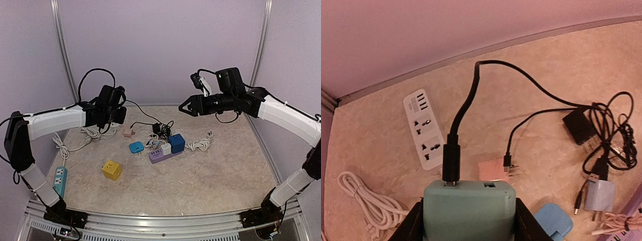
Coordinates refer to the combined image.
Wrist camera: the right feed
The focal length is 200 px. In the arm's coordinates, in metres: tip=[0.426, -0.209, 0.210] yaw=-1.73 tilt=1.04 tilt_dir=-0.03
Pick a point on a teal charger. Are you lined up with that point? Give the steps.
Teal charger: at (469, 201)
Where the gripper would land, going straight down: (466, 208)
Gap right in the picture ≈ 0.007 m
Gap up in the picture ≈ 0.001 m
Picture right, in the arm's axes = (cos(yaw), sin(yaw)) = (cos(-1.73), sin(-1.73)) = (-0.159, -0.987)
Picture up, in the arm's axes = (-sin(yaw), cos(yaw)) = (0.987, -0.159)
Move = gap right × picture right + gap up × picture up = 0.007 × (-0.159, -0.987) + 0.001 × (0.987, -0.159) = (0.000, -0.007) m
Goal = tip + move = (0.426, -0.209) + (0.000, -0.007) = (0.426, -0.216) m
Distance to move = √(0.000² + (-0.007)²) = 0.007 m
Lined up (within 0.02 m)? 0.007 < 0.02, so yes
